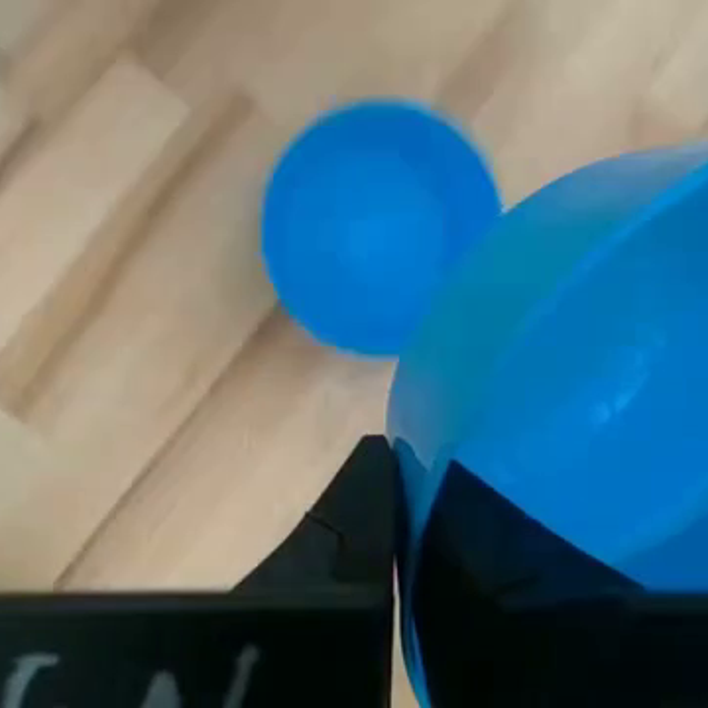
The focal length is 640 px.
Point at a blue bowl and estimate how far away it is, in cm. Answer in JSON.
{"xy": [382, 205], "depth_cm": 34.1}
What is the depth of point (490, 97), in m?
0.352
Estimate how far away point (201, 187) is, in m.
0.324
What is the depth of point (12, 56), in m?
0.297
